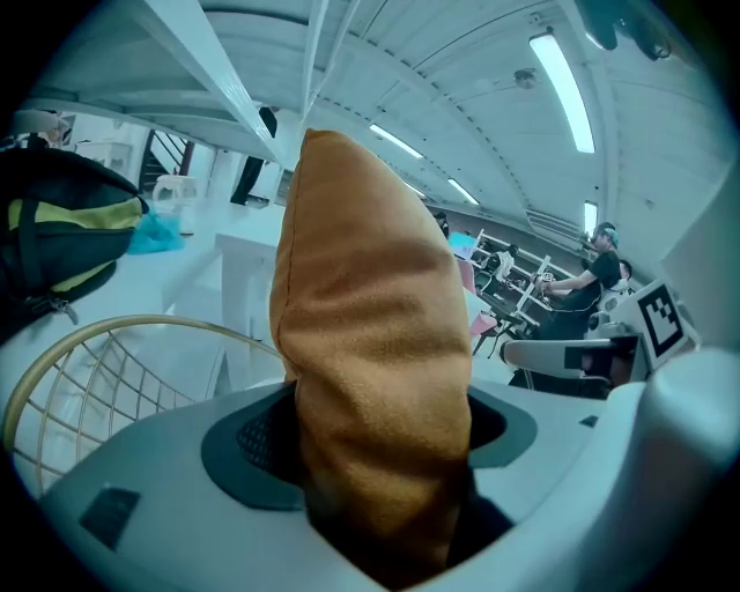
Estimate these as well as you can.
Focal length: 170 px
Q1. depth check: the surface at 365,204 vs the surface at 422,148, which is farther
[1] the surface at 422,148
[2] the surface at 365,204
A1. [1] the surface at 422,148

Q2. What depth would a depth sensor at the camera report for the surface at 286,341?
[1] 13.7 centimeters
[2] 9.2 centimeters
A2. [2] 9.2 centimeters

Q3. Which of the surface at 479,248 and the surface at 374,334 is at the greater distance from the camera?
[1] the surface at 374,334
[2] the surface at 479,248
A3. [2] the surface at 479,248

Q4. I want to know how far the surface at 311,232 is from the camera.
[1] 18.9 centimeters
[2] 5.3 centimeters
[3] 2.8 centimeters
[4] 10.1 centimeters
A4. [4] 10.1 centimeters

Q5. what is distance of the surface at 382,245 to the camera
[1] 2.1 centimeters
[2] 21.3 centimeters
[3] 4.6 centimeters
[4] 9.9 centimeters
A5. [4] 9.9 centimeters

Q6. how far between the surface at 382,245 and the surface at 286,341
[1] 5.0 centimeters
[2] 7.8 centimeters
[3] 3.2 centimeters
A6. [2] 7.8 centimeters

